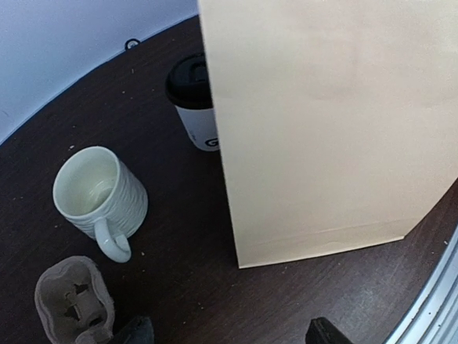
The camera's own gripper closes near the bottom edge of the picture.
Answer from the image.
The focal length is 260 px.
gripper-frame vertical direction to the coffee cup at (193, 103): up
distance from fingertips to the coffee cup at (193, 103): 0.234 meters
